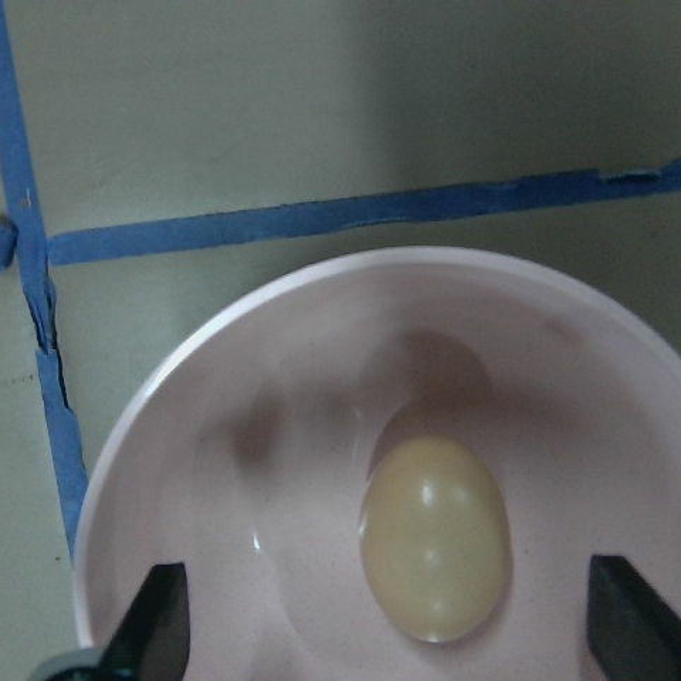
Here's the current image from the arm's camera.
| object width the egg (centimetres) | 4.2 |
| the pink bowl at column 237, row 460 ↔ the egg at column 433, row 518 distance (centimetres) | 6.1 |
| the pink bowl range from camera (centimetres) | 19.7 |
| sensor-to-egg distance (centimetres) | 17.5 |
